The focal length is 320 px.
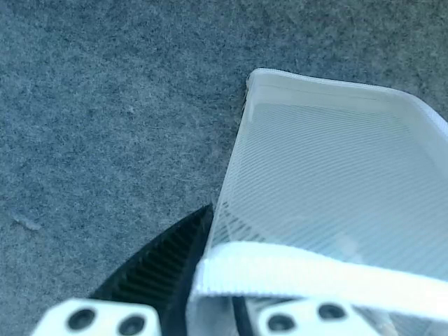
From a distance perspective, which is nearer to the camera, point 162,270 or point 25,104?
point 162,270

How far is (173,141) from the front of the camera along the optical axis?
0.853 ft

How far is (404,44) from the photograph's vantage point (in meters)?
0.256

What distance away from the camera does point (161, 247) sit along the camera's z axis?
109 mm

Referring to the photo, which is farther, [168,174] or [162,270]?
[168,174]

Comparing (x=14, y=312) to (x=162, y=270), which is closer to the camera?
(x=162, y=270)

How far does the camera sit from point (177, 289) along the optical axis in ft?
0.297

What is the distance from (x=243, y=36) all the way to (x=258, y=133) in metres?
0.080

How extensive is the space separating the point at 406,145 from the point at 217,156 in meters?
0.150

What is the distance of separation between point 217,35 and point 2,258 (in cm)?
25.3

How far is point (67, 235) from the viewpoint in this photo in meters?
0.262

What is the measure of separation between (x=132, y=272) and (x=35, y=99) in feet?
0.729

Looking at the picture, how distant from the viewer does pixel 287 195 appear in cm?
24.1

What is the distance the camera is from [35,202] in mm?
260

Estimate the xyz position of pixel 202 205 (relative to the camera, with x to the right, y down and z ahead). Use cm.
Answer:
(-1.9, 3.1, 26.3)

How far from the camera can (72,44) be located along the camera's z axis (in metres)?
0.254

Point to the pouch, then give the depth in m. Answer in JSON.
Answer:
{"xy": [328, 182], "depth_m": 0.240}

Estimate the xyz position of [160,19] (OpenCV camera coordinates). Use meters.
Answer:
(-0.051, -0.119, 0.254)
